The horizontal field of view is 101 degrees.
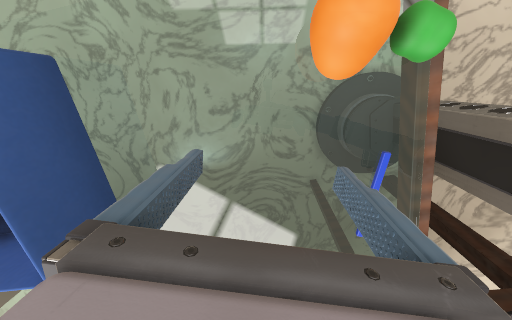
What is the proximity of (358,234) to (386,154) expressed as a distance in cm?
14.2

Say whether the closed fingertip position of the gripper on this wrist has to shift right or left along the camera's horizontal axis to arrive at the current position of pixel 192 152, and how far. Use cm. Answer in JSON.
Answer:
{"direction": "left", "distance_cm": 6.9}

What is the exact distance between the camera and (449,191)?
113.8cm

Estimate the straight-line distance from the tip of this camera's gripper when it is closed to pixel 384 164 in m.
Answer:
0.21

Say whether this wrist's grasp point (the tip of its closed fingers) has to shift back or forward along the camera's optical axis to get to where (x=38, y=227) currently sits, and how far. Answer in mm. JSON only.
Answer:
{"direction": "forward", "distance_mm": 39}

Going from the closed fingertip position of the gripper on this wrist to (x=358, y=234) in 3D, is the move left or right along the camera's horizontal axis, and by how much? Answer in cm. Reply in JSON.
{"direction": "right", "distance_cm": 16.0}

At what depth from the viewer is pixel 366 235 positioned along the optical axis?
13.8cm

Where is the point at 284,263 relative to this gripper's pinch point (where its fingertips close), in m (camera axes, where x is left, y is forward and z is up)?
(0.003, -0.139, -0.024)

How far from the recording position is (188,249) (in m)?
0.07

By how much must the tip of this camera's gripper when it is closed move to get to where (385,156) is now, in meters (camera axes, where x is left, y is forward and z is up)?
(-0.178, 0.105, 0.014)

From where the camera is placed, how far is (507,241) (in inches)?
47.94

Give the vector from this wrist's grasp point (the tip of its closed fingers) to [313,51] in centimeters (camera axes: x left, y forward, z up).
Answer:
(-4.8, 1.6, 12.3)

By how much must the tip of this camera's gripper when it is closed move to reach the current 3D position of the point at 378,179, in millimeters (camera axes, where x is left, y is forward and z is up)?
(-174, 117, -21)

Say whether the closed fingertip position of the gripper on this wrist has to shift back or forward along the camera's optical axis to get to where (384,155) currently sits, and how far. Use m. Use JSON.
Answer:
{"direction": "forward", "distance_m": 0.104}

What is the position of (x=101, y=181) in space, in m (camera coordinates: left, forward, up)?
(0.249, 0.343, -0.035)

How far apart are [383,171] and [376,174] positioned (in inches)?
0.41

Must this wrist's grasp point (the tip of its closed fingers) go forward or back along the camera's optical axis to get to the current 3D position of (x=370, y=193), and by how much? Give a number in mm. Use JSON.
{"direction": "back", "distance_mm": 58}

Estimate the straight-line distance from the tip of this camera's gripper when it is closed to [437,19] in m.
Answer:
0.23

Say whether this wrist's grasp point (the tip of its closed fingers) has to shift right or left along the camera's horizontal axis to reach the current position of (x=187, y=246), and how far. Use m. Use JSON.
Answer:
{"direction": "left", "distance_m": 0.035}
